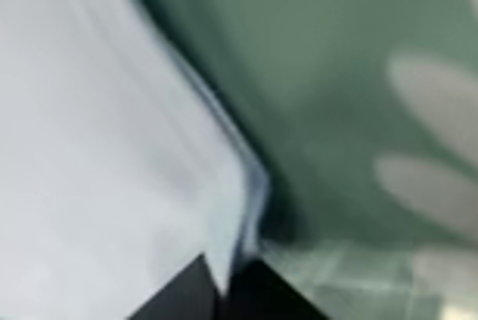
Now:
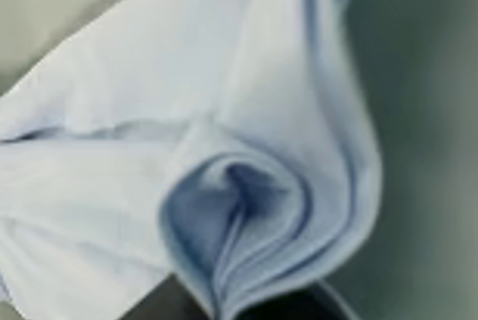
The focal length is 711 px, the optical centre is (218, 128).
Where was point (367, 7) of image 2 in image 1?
out of view
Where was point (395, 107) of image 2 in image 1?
out of view
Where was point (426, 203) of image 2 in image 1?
out of view
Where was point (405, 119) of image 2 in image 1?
out of view
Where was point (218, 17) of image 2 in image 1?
out of view
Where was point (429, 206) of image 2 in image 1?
out of view
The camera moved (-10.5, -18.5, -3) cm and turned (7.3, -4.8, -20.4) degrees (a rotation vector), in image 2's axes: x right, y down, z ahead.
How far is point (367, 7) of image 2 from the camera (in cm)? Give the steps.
Same point in image 1: out of view, so can't triangulate
Estimated depth ≈ 17.8 cm
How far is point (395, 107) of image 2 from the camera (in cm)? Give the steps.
Same point in image 1: out of view, so can't triangulate
Estimated depth ≈ 18.1 cm
